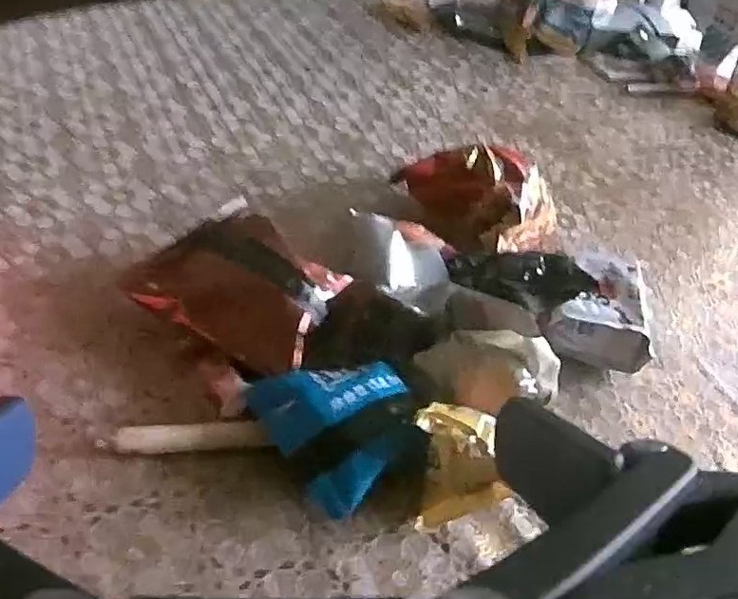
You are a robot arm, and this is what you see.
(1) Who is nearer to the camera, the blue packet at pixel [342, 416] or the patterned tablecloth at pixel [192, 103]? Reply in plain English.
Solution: The blue packet is in front.
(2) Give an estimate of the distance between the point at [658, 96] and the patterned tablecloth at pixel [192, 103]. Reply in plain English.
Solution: Straight line: 52.1 centimetres.
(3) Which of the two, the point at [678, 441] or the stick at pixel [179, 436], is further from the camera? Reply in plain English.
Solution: The more distant is the point at [678, 441].
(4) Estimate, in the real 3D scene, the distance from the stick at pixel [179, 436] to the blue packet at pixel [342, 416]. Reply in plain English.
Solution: I'd say 7.3 centimetres.
